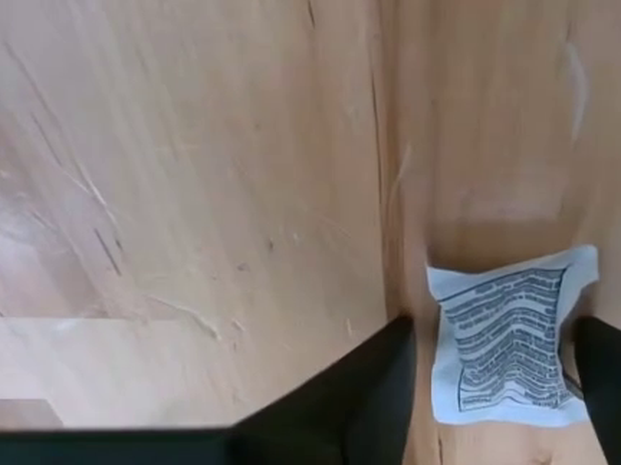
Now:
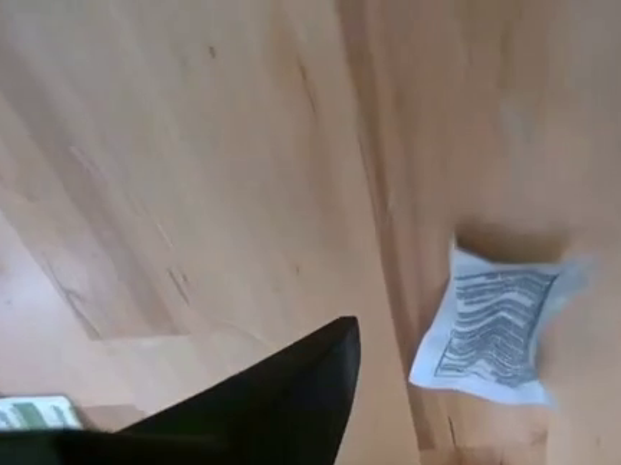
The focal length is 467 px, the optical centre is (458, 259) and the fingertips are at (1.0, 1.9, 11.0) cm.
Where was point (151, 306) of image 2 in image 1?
[71, 278]
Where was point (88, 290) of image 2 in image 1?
out of view
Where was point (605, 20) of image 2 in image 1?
out of view
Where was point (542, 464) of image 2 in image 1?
out of view
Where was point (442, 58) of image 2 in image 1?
out of view
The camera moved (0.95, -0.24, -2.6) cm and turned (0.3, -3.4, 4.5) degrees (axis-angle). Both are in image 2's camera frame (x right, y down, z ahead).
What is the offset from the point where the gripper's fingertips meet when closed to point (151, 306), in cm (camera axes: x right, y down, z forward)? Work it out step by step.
Match in image 1: (71, 278)
Lens distortion: small
With the camera's turn undone = (71, 278) rotated by (-0.3, 3.4, -4.5) degrees = (118, 307)
Parallax in x = 118 - 151 = -33 px
Pixels from centre = 118 - 458 = -340 px
Depth = (focal length · move right - pixels from centre · move ahead) / parallax = (467 · 0.95 - (-340) · (-2.6)) / (-33) = (443.65 - 884) / (-33) = -440.35 / (-33) = 13.3 cm
Right of the camera = (x - centre x) · depth / focal length = (151 - 458) · 13.3 / 467 = -8.7 cm
Down from the camera = (y - centre y) · depth / focal length = (306 - 259) · 13.3 / 467 = 1.3 cm
Offset = (right, down, depth) - fingertips = (-8.7, 1.3, 13.3) - (1.0, 1.9, 11.0) = (-9.7, -0.6, 2.3) cm
Between the fingers? no
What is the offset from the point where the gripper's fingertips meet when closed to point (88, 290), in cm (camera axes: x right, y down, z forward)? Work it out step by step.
Match in image 1: out of view, so can't triangulate
Estimated depth ≈ 12.7 cm
Right of the camera = (x - centre x) · depth / focal length = (88 - 458) · 12.7 / 467 = -10.1 cm
Down from the camera = (y - centre y) · depth / focal length = (290 - 259) · 12.7 / 467 = 0.8 cm
Offset = (right, down, depth) - fingertips = (-10.1, 0.8, 12.7) - (1.0, 1.9, 11.0) = (-11.1, -1.1, 1.7) cm
Between the fingers? no
